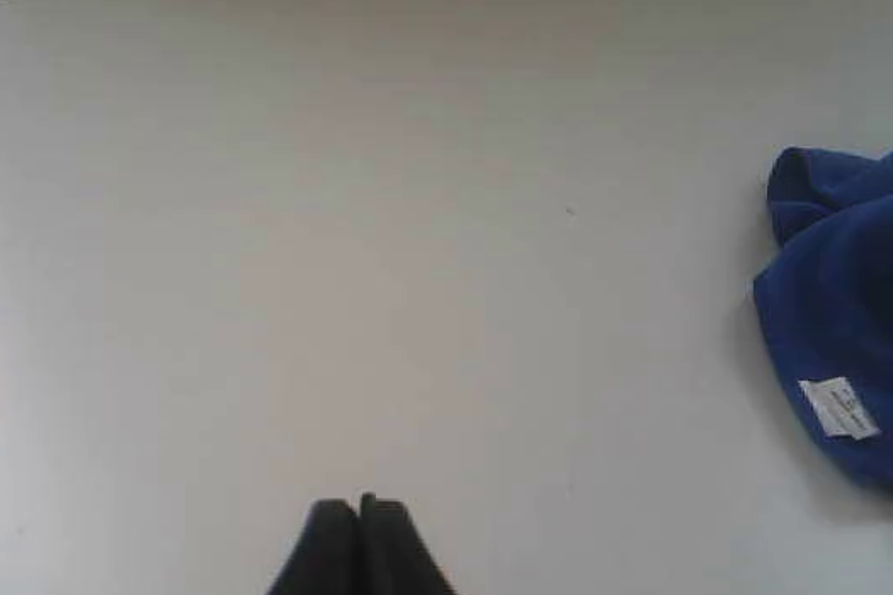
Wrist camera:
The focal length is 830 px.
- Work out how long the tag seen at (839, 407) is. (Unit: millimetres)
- around 25 mm
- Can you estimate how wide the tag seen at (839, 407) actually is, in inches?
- around 0.6 in
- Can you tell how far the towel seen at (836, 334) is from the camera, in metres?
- around 0.311 m
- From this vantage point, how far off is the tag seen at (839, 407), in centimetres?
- around 29.2 cm
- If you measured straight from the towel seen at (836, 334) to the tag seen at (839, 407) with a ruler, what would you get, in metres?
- around 0.033 m
